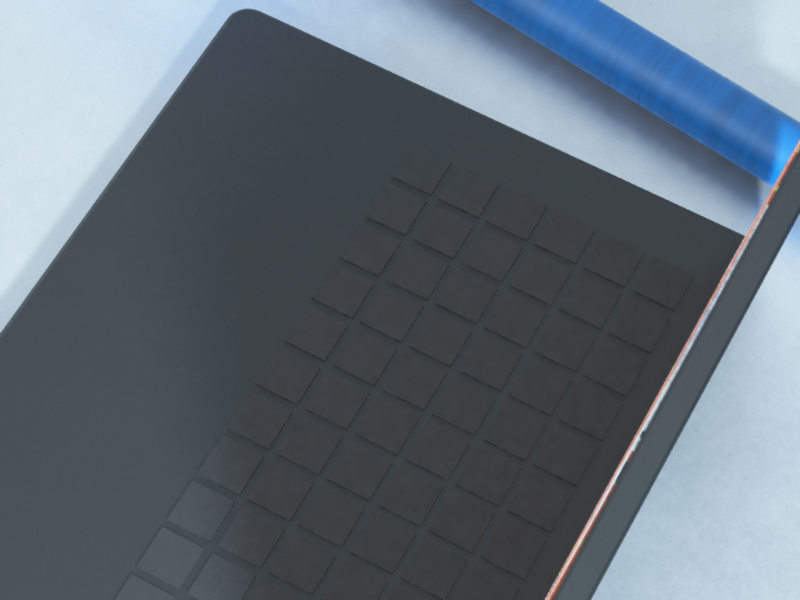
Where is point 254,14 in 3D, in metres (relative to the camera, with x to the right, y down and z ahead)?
(-0.054, -0.105, 0.870)

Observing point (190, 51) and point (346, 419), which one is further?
point (190, 51)

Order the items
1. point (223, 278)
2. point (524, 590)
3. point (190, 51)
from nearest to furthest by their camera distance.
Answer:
point (524, 590) → point (223, 278) → point (190, 51)

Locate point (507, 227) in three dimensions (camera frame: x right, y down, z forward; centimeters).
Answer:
(3.8, -2.5, 82.6)

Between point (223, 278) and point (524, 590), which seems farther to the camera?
point (223, 278)

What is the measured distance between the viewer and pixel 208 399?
79.1 cm

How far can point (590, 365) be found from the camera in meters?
0.800

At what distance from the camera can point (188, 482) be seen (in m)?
0.775

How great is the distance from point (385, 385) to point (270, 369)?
1.54 inches

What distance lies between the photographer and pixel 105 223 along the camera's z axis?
82.3 cm

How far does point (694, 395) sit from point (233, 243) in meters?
0.274

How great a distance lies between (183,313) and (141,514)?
0.249 ft

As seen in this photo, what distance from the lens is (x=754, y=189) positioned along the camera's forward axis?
85.3cm

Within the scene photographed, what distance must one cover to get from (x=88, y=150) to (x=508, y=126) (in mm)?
152

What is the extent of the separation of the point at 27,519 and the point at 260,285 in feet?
0.377

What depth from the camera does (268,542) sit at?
76.5 cm

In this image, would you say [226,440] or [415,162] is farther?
[415,162]

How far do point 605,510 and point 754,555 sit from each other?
0.747 ft

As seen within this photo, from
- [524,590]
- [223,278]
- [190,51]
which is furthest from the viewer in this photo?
[190,51]

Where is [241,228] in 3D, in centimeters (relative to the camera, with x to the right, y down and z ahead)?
(-5.5, -2.5, 82.4)

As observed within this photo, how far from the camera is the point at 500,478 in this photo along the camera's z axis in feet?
2.554

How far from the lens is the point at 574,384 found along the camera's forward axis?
0.798 m

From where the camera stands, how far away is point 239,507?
77.2 cm
